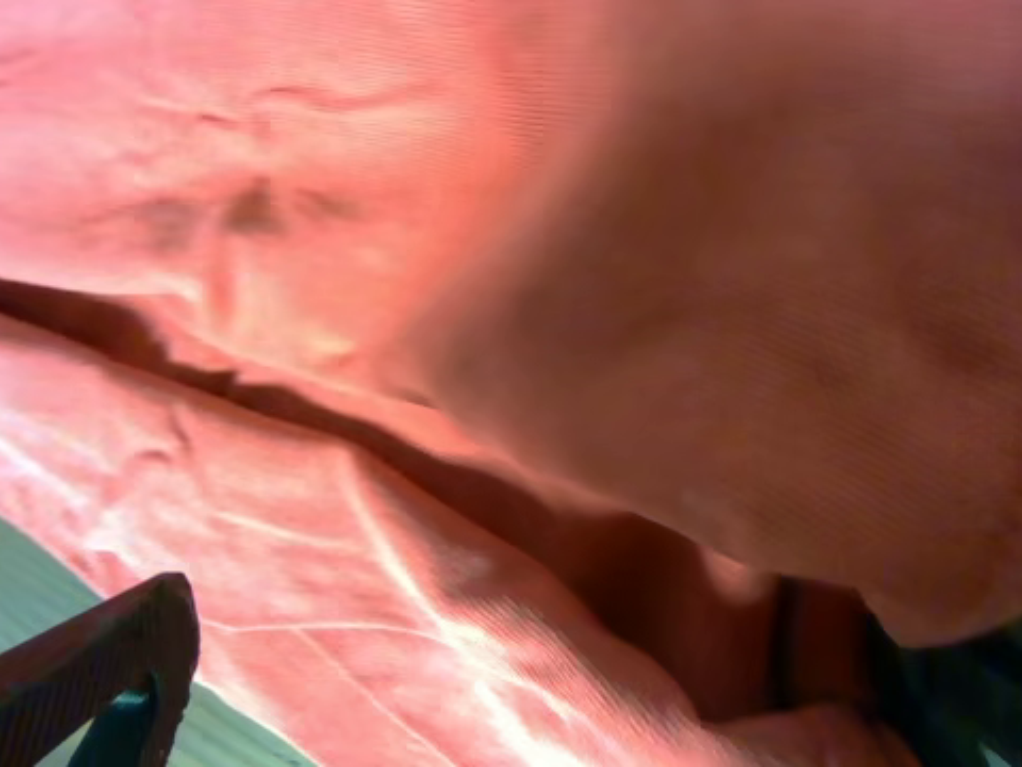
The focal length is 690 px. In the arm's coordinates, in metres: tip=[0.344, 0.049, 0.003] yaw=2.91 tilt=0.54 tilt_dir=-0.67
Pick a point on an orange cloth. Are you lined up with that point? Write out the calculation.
Orange cloth: pixel (365, 363)
Spot straight below the gripper: (543, 626)
Error right in the picture ≈ -0.039 m
Error up in the picture ≈ 0.033 m
Picture right, in the arm's axes = (cos(yaw), sin(yaw)) = (cos(2.91), sin(2.91)) = (-0.973, 0.230)
Picture up, in the arm's axes = (-sin(yaw), cos(yaw)) = (-0.230, -0.973)
Move = error right × picture right + error up × picture up = -0.039 × (-0.973, 0.230) + 0.033 × (-0.230, -0.973) = (0.030, -0.041) m
Goal = tip + move = (0.344, 0.049) + (0.030, -0.041) = (0.374, 0.008) m
Distance to move = √(0.030² + (-0.041)²) = 0.051 m
Lined up (within 0.02 m)? 0.051 ≥ 0.02, so no
